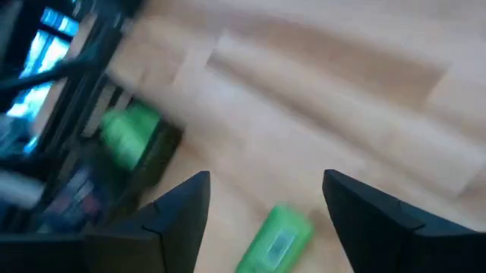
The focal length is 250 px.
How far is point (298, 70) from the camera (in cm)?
24.2
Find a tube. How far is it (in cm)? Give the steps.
Position in the image: (277, 239)
Edges: (256, 235), (297, 260)
Apparent size = sqrt((297 - 256)^2 + (260 - 235)^2) = 48 px
Real size: about 3.8 cm
Distance = focal length * real size / apparent size = 250 * 3.8 / 48 = 19.8 cm
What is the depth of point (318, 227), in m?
0.21
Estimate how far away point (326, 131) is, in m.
0.22
